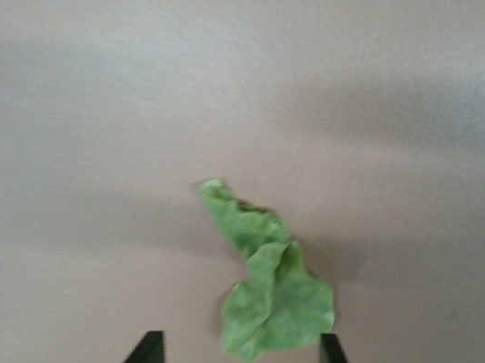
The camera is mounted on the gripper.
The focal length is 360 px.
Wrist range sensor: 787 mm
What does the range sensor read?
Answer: The wrist range sensor reads 787 mm.
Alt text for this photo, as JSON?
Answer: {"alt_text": "A crumpled green leafy piece on a plain, smooth surface, with two dark gripper tips at the bottom edge."}
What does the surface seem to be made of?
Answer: It looks like smooth, slightly shiny metal.
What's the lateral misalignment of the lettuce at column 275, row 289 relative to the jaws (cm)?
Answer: right: 1.8
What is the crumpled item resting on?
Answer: A plain, smooth surface
